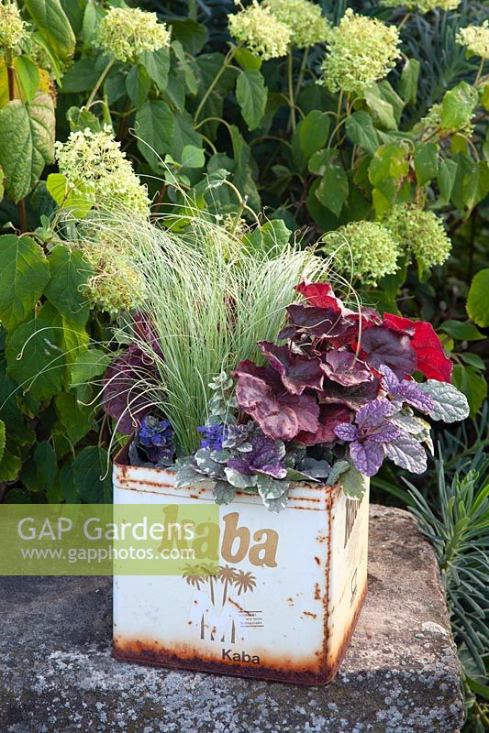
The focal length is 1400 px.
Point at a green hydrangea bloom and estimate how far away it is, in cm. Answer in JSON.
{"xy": [101, 170], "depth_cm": 152.2}
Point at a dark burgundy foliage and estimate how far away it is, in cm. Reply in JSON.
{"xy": [335, 370], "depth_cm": 141.2}
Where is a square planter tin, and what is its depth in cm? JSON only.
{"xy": [261, 592], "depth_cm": 142.7}
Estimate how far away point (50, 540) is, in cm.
181.2
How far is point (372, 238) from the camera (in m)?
1.762
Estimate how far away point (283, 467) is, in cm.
138.0
